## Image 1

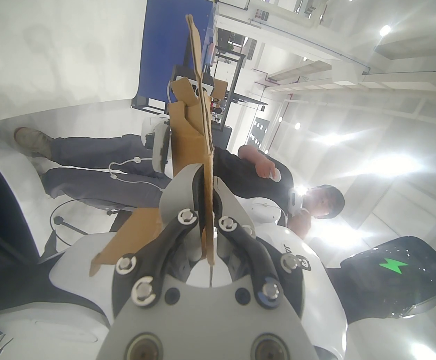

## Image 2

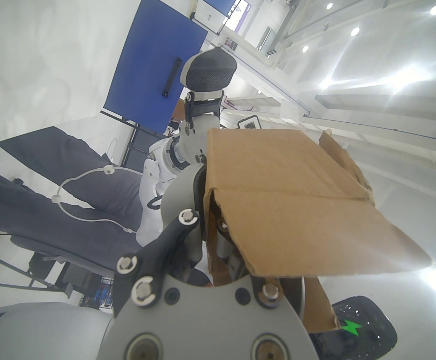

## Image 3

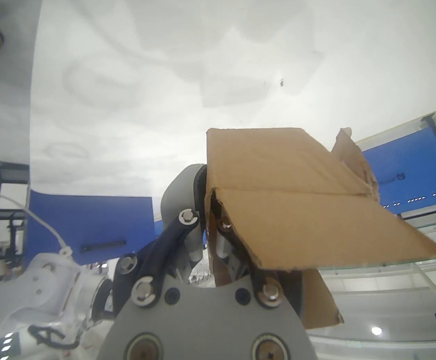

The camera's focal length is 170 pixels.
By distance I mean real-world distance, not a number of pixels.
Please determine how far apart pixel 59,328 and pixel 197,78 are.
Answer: 0.40 m.
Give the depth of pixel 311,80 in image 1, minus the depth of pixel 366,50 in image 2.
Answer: 3.76 m.
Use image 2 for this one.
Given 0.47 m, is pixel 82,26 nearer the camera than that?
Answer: Yes.
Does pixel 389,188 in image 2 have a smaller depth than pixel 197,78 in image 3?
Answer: No.
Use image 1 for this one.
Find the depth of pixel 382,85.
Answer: 5.90 m.
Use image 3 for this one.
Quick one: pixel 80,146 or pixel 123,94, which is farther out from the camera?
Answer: Pixel 80,146.
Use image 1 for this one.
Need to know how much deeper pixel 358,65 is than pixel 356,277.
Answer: 5.83 m.
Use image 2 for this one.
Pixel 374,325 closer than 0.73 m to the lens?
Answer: Yes.
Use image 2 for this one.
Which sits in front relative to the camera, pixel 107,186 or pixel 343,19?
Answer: Pixel 107,186.
